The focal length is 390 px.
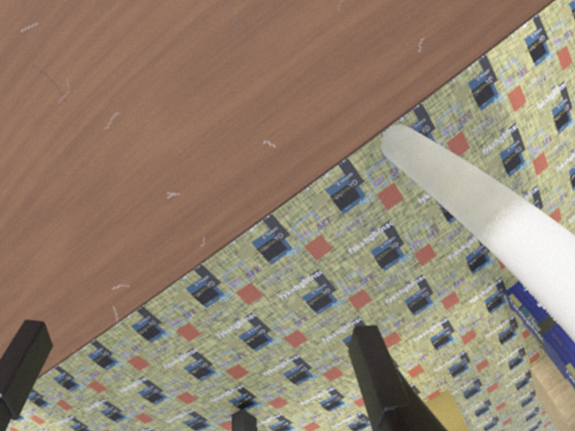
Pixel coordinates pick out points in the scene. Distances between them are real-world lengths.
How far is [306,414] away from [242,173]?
1.366 meters

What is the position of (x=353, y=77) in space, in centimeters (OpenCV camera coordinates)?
(2.5, -5.1, 13.8)

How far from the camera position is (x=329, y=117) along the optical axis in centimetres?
14.3

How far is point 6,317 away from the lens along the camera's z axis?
0.164 m

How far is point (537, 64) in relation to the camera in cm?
84.3

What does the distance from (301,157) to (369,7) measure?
63 mm

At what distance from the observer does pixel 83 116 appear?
129mm

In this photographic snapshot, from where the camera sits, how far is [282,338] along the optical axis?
1.104 meters

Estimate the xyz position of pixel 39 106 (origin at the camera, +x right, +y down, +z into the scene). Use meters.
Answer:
(-0.095, -0.043, 0.124)

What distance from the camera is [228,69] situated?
131mm

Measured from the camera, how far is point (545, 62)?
0.842 metres

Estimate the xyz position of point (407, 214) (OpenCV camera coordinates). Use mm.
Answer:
(313, -1, 978)

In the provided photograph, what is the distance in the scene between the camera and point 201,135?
5.50 inches

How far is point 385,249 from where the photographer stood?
1.014m
